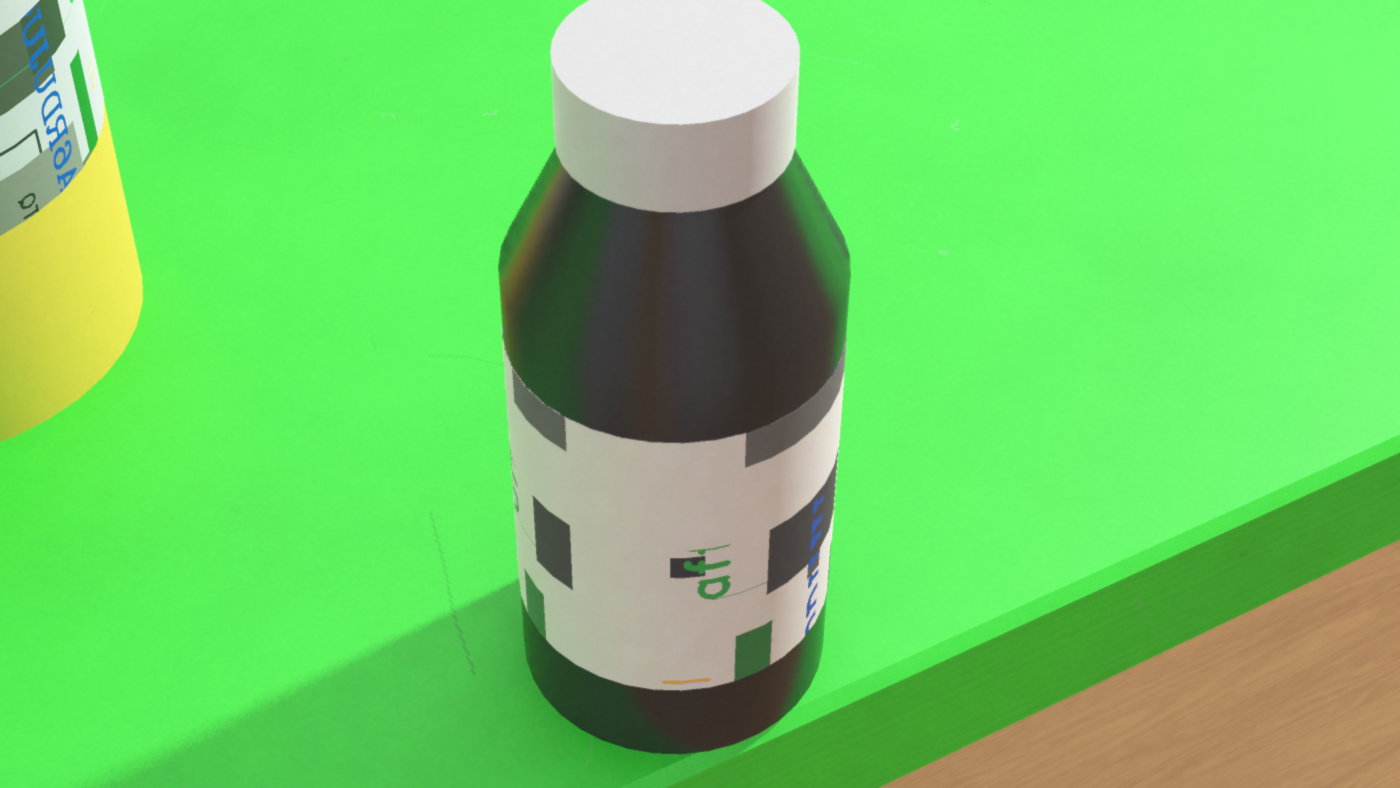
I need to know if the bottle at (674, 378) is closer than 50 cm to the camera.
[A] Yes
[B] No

[A]

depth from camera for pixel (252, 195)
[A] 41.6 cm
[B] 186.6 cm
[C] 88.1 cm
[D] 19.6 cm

[A]

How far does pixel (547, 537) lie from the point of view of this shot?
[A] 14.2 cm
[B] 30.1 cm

[B]

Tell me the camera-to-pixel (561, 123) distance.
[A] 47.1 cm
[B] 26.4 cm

[B]

